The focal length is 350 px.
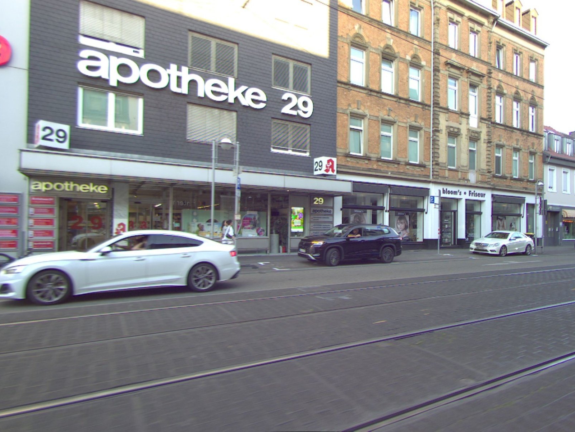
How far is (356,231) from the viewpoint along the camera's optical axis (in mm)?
14815

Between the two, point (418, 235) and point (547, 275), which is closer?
point (547, 275)

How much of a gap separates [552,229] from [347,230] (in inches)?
1003

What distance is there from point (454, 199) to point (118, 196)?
2066 cm

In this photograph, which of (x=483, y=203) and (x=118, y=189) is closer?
(x=118, y=189)

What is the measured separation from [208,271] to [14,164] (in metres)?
9.54

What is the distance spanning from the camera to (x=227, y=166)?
14.7 meters

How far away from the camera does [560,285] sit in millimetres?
7956

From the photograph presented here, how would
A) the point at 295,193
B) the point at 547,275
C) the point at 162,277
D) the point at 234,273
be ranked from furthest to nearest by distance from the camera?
the point at 295,193 > the point at 547,275 > the point at 234,273 > the point at 162,277

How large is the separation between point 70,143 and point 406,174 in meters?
17.1

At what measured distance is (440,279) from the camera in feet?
29.7

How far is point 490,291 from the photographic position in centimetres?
729

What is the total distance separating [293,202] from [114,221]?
8.33m

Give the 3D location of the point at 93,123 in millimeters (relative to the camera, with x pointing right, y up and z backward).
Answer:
(-7359, 3392, -14102)

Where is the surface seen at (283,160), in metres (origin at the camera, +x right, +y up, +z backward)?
(-0.20, 2.64, -17.62)

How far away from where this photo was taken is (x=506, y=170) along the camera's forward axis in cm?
2641

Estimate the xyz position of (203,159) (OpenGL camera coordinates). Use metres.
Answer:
(-3.64, 2.38, -15.85)

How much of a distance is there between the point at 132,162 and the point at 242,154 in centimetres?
501

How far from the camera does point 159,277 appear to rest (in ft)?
25.3

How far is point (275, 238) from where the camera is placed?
1801 cm

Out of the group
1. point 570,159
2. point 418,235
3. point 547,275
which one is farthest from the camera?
point 570,159

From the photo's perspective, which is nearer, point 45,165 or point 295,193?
point 45,165

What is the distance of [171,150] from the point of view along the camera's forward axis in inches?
601
